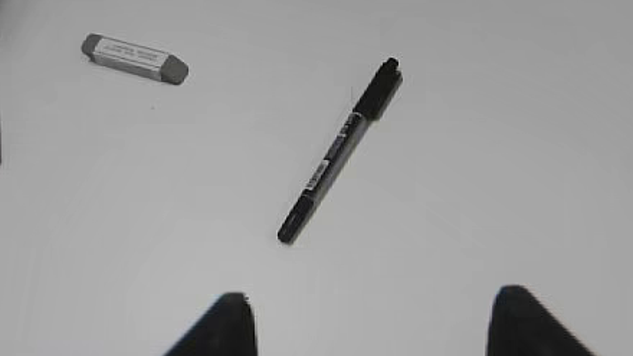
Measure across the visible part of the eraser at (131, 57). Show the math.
Real span ~ 6.7 cm
Edge pixels: (82, 45), (188, 72)
Apparent span = sqrt((188 - 82)**2 + (72 - 45)**2) = 109 px
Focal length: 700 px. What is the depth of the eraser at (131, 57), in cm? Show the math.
Depth = focal length * real span / apparent span = 700 * 6.7 / 109 = 43.0 cm
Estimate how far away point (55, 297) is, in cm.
36.8
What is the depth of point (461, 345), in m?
0.36
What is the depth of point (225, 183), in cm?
40.4
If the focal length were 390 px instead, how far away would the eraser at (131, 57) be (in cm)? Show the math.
Depth = focal length * real span / apparent span = 390 * 6.7 / 109 = 24.0 cm
